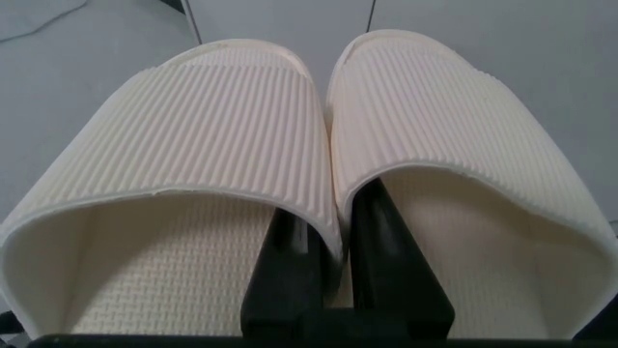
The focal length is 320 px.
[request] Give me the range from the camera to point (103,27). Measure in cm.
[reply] 99.3cm.
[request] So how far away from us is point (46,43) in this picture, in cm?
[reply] 97.0cm.
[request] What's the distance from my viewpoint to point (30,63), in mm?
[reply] 940mm.
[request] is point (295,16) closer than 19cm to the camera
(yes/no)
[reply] No.
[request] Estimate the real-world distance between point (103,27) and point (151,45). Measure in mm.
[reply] 186mm.
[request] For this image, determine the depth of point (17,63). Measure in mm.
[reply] 942mm.
